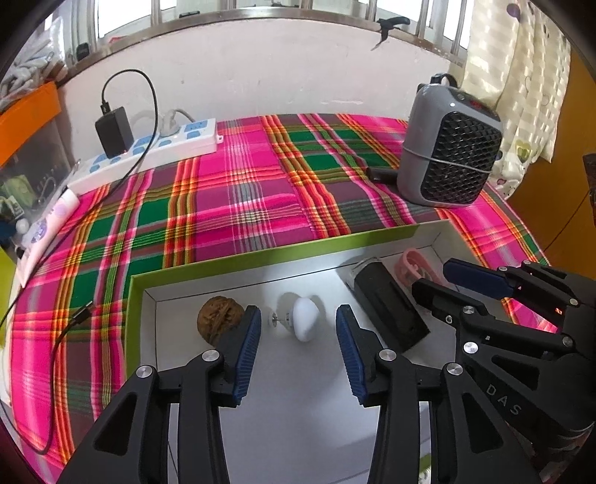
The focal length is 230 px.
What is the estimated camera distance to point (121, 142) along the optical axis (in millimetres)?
216

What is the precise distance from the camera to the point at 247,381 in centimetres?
7.9

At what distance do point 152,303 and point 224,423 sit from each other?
9.2 centimetres

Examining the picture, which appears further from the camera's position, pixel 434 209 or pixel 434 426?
pixel 434 209

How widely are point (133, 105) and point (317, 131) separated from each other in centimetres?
35.6

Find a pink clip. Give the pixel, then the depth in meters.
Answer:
(413, 262), 0.157 meters

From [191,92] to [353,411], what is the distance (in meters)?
0.494

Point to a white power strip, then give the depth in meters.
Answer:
[149,156], 0.232 meters

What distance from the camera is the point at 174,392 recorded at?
0.063 m

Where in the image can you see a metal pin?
(303, 322)

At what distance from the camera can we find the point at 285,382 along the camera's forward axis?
0.117 meters

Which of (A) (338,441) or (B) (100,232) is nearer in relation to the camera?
(A) (338,441)

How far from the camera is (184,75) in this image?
28.2 centimetres

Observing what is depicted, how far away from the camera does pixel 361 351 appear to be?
8.2 centimetres

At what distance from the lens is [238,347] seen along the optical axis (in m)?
0.084

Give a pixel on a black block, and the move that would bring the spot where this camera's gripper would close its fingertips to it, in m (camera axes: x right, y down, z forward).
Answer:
[387, 309], offset (0.054, -0.001, -0.003)

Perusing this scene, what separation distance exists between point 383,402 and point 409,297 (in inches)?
4.14

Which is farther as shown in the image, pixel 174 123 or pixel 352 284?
pixel 174 123

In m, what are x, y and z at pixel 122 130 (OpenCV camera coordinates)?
(-0.238, -0.167, 0.209)

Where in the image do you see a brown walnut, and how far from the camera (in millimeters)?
(219, 320), 115 millimeters

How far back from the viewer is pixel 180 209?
19.6cm

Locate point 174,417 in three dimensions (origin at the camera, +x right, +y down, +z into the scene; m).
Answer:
(-0.074, 0.099, 0.096)
